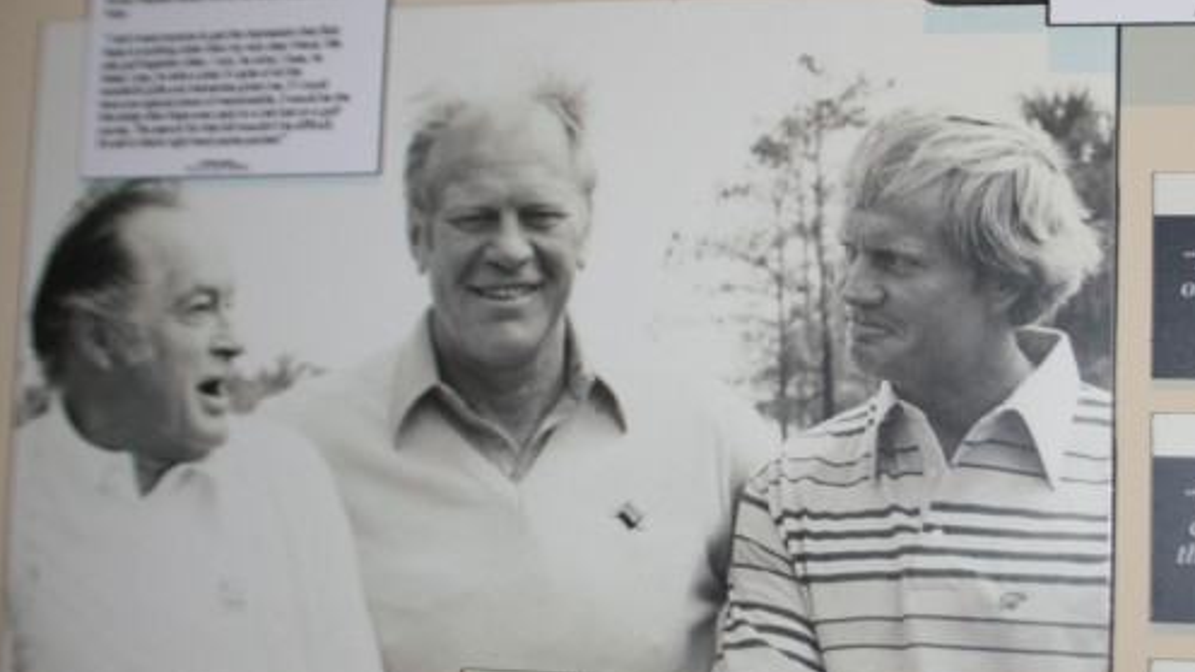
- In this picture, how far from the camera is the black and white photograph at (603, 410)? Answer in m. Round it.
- ~1.3 m
